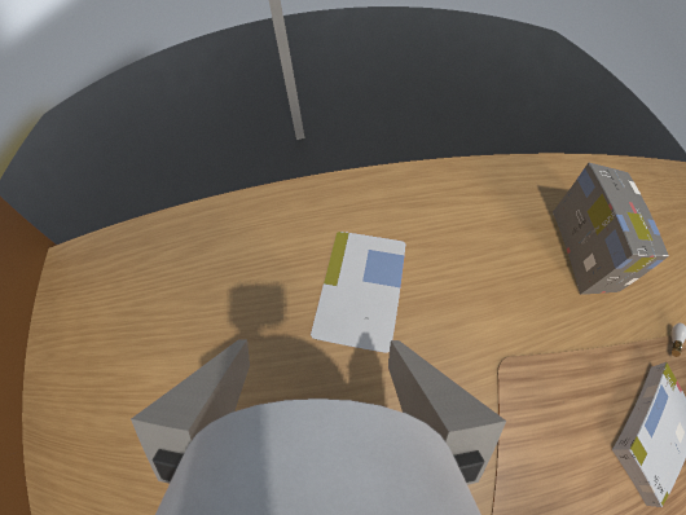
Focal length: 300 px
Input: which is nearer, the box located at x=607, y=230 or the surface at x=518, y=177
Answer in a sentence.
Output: When the box located at x=607, y=230 and the surface at x=518, y=177 are compared by distance to the camera, the closer is the box located at x=607, y=230.
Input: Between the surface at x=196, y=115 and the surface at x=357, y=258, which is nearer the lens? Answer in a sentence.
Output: For the surface at x=357, y=258 versus the surface at x=196, y=115, closer to the camera is the surface at x=357, y=258.
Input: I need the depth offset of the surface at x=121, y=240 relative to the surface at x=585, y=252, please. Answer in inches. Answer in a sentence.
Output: Seen from the camera, the surface at x=121, y=240 lies further off than the surface at x=585, y=252 by about 1.9 inches.
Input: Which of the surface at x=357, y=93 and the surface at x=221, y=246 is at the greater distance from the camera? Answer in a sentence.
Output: Between the surface at x=221, y=246 and the surface at x=357, y=93, the one that lies farther from the camera is the surface at x=357, y=93.
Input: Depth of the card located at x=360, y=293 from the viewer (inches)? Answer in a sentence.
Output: From the viewpoint of this photo, the card located at x=360, y=293 is 8.2 inches away.
